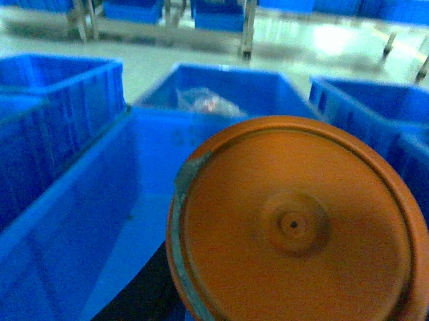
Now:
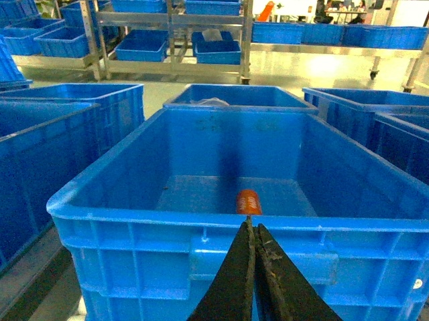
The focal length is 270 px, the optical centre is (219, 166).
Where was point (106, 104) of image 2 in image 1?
[66, 96]
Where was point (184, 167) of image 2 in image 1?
[156, 186]
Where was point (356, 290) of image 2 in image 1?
out of view
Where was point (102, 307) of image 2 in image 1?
out of view
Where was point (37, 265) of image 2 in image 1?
out of view
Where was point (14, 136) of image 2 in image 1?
out of view
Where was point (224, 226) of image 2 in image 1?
out of view
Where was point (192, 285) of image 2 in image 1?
out of view
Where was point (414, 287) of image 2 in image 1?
out of view
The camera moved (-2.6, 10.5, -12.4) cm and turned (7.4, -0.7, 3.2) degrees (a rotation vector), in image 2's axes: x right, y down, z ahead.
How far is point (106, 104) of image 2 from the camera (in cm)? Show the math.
Same point in image 1: (66, 96)
Lens distortion: small
Corrected for the turn = (66, 96) rotated by (-7.4, 0.7, -3.2) degrees = (71, 141)
Disparity in y = 141 - 104 = 37 px
Pixels from centre = 141 - 166 = -25 px
Depth = (focal length * move down - pixels from centre * move ahead) / disparity = (270 * 10.5 - (-25) * (-12.4)) / 37 = (2835 - 310) / 37 = 2525 / 37 = 68.2 cm
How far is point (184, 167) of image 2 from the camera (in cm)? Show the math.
Same point in image 1: (156, 186)
Lens distortion: small
Corrected for the turn = (156, 186) rotated by (-7.4, 0.7, -3.2) degrees = (161, 225)
Disparity in y = 225 - 167 = 58 px
Pixels from centre = 225 - 166 = 59 px
Depth = (focal length * move down - pixels from centre * move ahead) / disparity = (270 * 10.5 - 59 * (-12.4)) / 58 = (2835 - (-731.6)) / 58 = 3566.6 / 58 = 61.5 cm
